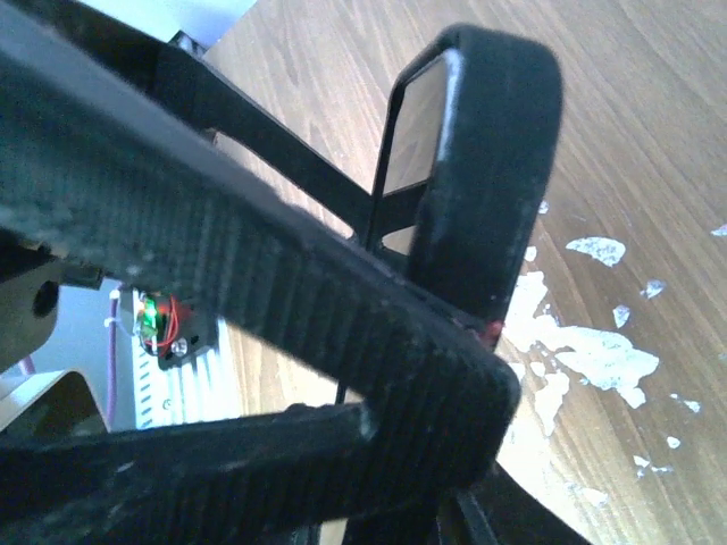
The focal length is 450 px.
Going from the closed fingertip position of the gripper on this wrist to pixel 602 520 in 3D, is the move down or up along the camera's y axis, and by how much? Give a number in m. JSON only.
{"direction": "down", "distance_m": 0.078}

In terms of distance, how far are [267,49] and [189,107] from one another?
0.38m

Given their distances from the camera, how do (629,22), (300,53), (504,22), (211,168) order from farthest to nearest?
(300,53) > (504,22) > (629,22) > (211,168)

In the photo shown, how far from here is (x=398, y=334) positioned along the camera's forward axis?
0.136 ft

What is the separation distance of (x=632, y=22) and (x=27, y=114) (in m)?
0.31

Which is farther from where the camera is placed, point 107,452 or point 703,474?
point 703,474

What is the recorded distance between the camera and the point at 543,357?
229mm

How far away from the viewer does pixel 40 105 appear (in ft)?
0.10

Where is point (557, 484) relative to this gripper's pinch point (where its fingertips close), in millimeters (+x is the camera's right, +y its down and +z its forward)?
(92, 68, 116)

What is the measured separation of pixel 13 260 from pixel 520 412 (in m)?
0.22

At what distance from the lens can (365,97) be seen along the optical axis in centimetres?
34.7

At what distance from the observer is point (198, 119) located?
0.353 ft

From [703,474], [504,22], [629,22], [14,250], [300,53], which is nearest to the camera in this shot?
[14,250]

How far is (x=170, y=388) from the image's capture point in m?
0.39

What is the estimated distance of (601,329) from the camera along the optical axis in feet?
0.71

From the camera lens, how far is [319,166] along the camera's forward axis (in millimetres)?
112

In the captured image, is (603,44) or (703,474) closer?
(703,474)

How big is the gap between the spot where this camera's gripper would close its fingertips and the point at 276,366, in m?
0.24

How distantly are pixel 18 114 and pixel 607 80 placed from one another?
28.7 cm

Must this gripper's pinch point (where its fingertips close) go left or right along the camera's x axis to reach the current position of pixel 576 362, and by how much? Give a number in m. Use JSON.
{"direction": "right", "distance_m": 0.105}

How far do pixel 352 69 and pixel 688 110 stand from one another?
9.43 inches

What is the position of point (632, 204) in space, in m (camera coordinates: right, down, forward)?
(0.136, -0.035, 0.224)

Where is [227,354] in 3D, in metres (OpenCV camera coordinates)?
(-0.111, 0.065, 0.358)

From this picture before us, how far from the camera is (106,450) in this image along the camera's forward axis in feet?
0.14

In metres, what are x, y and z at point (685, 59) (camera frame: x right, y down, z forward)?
(0.166, -0.111, 0.228)

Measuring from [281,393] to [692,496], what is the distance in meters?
0.24

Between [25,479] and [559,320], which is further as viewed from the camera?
[559,320]
